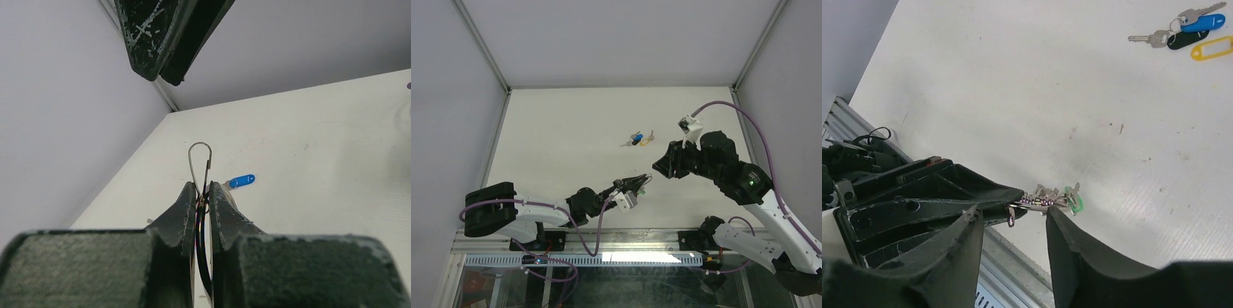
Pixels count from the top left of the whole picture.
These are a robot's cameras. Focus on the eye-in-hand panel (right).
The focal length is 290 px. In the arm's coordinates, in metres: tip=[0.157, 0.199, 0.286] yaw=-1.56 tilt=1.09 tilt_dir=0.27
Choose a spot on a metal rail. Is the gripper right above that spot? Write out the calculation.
Metal rail: pixel (1001, 275)
Where the gripper would land: (1106, 217)
Offset right in the image ≈ -0.168 m
Offset up in the image ≈ -0.091 m
Image right, in the arm's axes = (cos(yaw), sin(yaw)) = (cos(-1.56), sin(-1.56)) = (0.011, -1.000)
Image up, in the arm's axes = (-sin(yaw), cos(yaw)) = (1.000, 0.011)
Move = offset right · image right + offset up · image up = -0.168 · (0.011, -1.000) + (-0.091) · (1.000, 0.011) = (-0.093, 0.167) m
Goal = tip + move = (0.157, 0.199) + (-0.093, 0.167) = (0.064, 0.366) m
Distance to move = √((-0.093)² + 0.167²) = 0.191 m
Lined up (within 0.02 m)? 0.191 ≥ 0.02, so no
